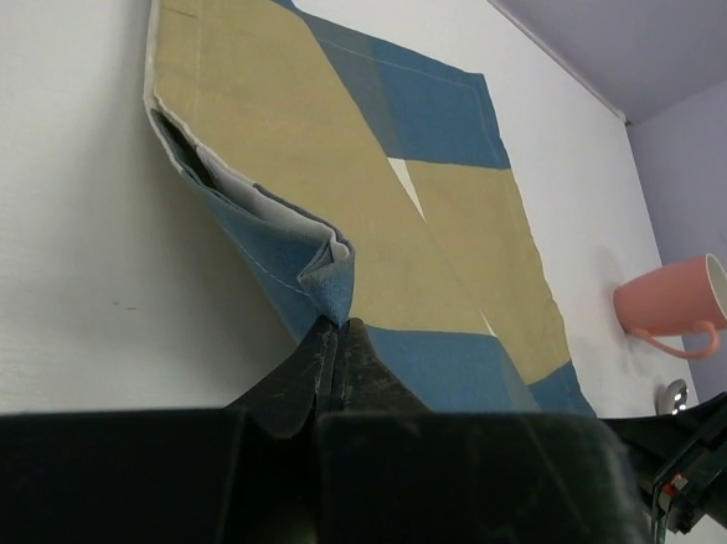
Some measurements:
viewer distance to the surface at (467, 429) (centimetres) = 3.3
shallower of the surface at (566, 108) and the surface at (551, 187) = surface at (551, 187)
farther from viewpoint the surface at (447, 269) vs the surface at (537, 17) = surface at (537, 17)
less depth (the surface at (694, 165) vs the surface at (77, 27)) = surface at (77, 27)
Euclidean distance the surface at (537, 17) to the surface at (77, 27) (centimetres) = 61.0
